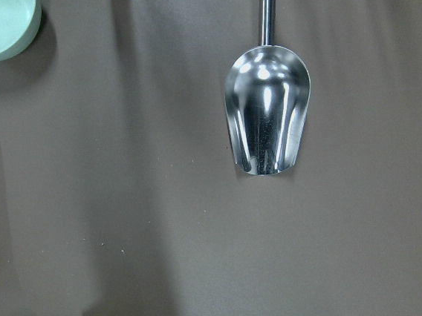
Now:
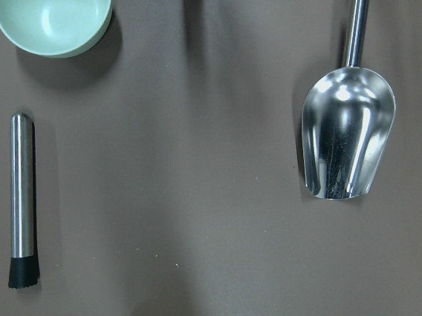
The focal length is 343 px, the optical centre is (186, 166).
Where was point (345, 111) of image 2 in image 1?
[266, 89]
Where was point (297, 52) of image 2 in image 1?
[222, 38]
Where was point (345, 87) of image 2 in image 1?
[264, 66]
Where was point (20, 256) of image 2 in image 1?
out of view
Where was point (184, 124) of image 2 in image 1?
[120, 115]
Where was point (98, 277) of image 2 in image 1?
[48, 270]
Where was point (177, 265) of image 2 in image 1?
[122, 251]
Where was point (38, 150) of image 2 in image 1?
out of view
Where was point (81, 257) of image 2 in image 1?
[30, 251]
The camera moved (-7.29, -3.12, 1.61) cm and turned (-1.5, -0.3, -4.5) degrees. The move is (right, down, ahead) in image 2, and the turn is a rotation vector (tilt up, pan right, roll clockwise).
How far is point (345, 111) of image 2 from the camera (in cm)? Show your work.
In image 1: (266, 89)
Lens distortion: small
With the camera's turn undone = (266, 89) rotated by (1.5, 0.3, 4.5) degrees = (275, 86)
Disparity in x = 275 − 345 = -70 px
Pixels from centre = 275 − 186 = 89 px
Depth = (focal length × move right − pixels from centre × move ahead) / disparity = (343 × (-7.29) − 89 × 1.61) / (-70) = (-2500.47 − 143.29) / (-70) = -2643.76 / (-70) = 37.8 cm
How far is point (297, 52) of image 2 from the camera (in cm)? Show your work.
In image 1: (222, 38)
Lens distortion: small
With the camera's turn undone = (222, 38) rotated by (1.5, 0.3, 4.5) degrees = (235, 31)
Disparity in x = 235 − 297 = -62 px
Pixels from centre = 235 − 186 = 49 px
Depth = (focal length × move right − pixels from centre × move ahead) / disparity = (343 × (-7.29) − 49 × 1.61) / (-62) = (-2500.47 − 78.89) / (-62) = -2579.36 / (-62) = 41.6 cm
